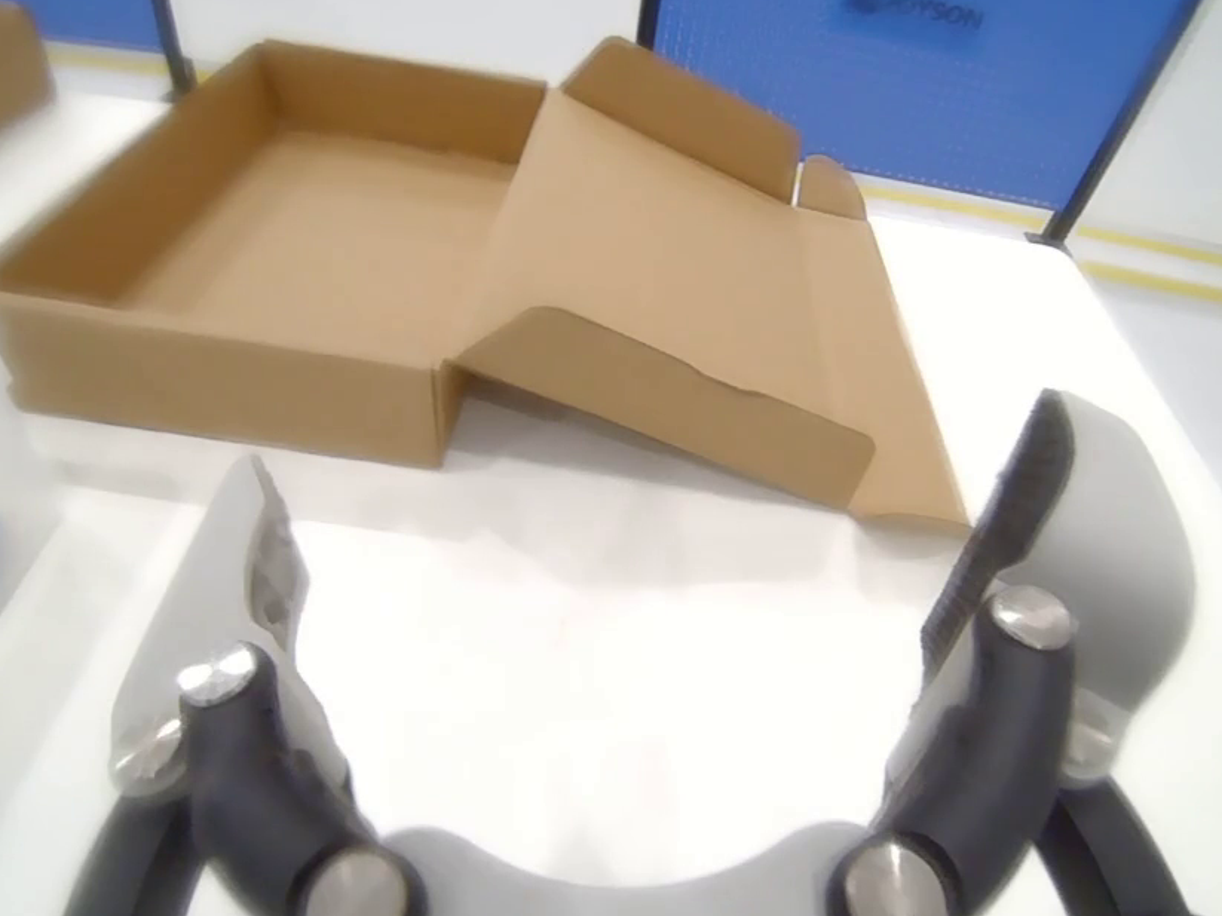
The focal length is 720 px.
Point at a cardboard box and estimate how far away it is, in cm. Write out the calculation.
Pixel: (325, 239)
Opposite edges: (71, 200), (890, 296)
Span in the image = √((890 − 71)² + (296 − 200)²) = 825 px
Actual span ≈ 48.9 cm
Depth = focal length × actual span / span in the image = 720 × 48.9 / 825 = 42.7 cm
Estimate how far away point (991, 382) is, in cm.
45.7
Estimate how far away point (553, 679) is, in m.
0.281
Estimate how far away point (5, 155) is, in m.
0.482
